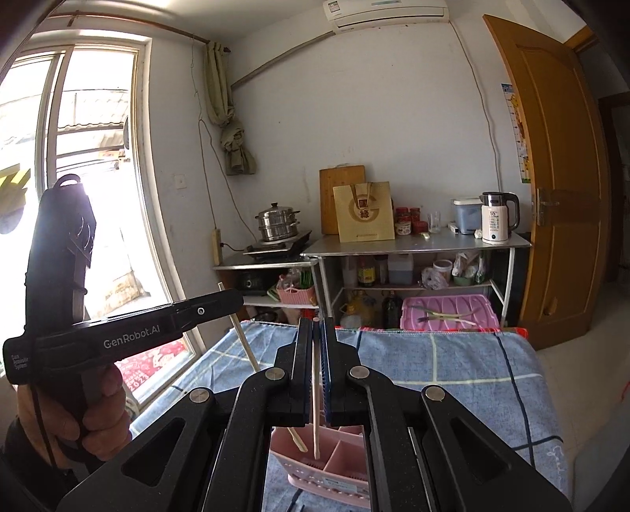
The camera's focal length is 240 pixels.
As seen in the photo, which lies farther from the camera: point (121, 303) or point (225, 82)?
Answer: point (121, 303)
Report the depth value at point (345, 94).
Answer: 1.29 meters
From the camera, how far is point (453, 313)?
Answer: 1.12 meters
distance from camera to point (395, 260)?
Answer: 1.41 meters
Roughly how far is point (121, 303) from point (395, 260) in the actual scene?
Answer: 3.92 meters
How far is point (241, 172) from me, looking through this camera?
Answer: 1.66 meters
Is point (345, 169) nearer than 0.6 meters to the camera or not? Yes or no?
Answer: no
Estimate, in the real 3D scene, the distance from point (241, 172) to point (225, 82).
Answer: 0.73 meters
